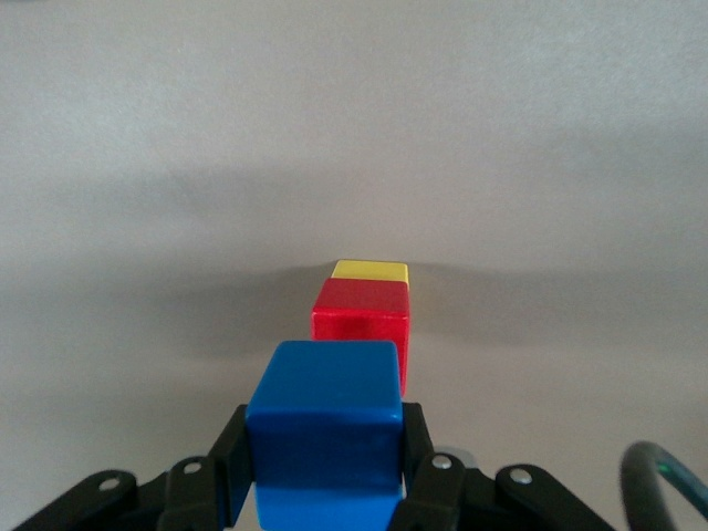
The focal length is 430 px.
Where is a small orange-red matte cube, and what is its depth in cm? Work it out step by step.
Location: (352, 309)
Opposite edges: (311, 332), (407, 338)
Apparent size = sqrt((407 - 311)^2 + (338 - 332)^2) = 96 px
Real size ≈ 4.9 cm
Depth = focal length * real size / apparent size = 430 * 4.9 / 96 = 21.9 cm
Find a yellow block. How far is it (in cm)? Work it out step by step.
Location: (362, 270)
Opposite edges: (336, 267), (407, 273)
Apparent size = sqrt((407 - 336)^2 + (273 - 267)^2) = 71 px
Real size ≈ 4.8 cm
Depth = focal length * real size / apparent size = 430 * 4.8 / 71 = 29.1 cm
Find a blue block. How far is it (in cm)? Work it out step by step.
Location: (325, 408)
Opposite edges: (249, 435), (401, 435)
Apparent size = 401 - 249 = 152 px
Real size ≈ 4.7 cm
Depth = focal length * real size / apparent size = 430 * 4.7 / 152 = 13.3 cm
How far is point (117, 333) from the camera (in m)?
0.340
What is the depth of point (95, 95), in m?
0.283
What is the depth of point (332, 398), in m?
0.136
